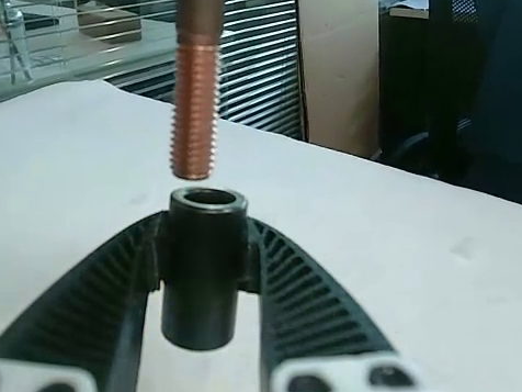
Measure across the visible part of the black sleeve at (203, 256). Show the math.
Actual span ≈ 4.2 cm
Opposite edges: (203, 188), (203, 350)
Apparent span = 350 - 188 = 162 px
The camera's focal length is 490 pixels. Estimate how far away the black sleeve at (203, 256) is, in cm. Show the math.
Distance from the camera = focal length × actual span / apparent span = 490 × 4.2 / 162 = 12.7 cm
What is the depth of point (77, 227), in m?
0.45
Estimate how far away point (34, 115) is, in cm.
72.0
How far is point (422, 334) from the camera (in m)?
0.32
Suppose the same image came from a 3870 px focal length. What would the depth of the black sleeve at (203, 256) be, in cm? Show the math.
Distance from the camera = focal length × actual span / apparent span = 3870 × 4.2 / 162 = 100.3 cm
